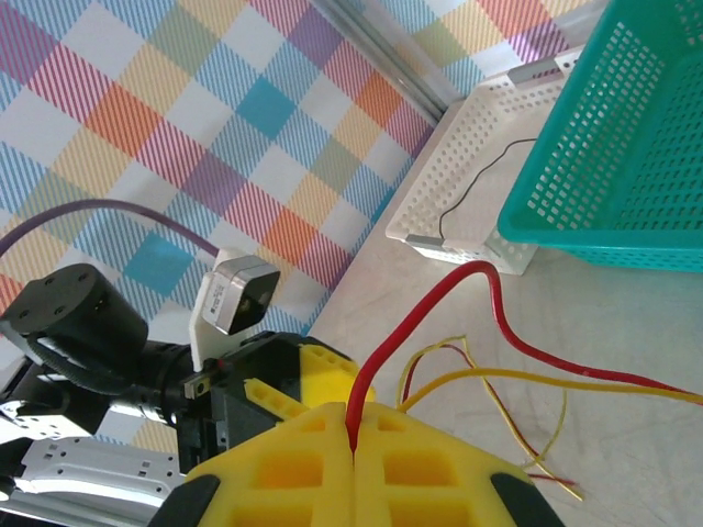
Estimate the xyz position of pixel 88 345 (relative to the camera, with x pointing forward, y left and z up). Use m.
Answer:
(0.258, 0.156, -0.048)

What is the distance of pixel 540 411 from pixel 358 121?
0.68 metres

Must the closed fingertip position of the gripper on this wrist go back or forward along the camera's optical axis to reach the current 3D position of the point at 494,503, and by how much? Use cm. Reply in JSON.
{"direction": "back", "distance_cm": 3.6}

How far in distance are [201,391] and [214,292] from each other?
0.06 m

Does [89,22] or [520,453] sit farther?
[89,22]

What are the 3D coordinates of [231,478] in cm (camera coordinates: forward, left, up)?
(6.3, 1.7, -3.2)

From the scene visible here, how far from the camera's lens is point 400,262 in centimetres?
72.4

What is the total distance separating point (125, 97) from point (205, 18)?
0.20 metres

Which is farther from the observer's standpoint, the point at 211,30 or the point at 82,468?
the point at 211,30

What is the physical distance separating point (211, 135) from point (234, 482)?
0.79 m

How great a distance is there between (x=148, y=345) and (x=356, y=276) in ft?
1.75

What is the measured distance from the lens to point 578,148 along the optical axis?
452mm

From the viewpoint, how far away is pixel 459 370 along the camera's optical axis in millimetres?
489

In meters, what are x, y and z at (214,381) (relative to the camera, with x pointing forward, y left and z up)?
(0.259, 0.079, -0.070)

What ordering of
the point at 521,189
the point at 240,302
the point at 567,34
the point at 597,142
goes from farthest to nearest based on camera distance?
the point at 567,34 → the point at 597,142 → the point at 521,189 → the point at 240,302

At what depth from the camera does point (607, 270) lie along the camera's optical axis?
42.3cm

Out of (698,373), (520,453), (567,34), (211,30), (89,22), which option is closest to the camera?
(698,373)

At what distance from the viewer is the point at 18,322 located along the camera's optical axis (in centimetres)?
25.6

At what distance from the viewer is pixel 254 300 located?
0.27 meters

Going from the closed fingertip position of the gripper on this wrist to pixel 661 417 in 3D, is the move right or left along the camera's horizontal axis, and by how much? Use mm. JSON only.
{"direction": "right", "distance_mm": 238}

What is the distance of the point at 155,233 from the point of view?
748 mm

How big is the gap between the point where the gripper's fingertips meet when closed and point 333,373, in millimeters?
210

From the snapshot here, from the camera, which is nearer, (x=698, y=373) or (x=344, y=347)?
(x=698, y=373)

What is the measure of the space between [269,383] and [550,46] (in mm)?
667

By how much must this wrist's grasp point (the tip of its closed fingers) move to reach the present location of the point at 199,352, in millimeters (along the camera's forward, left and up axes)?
(178, 94, -20)

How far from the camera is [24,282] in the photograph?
2.211 feet

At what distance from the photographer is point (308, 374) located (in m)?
0.31
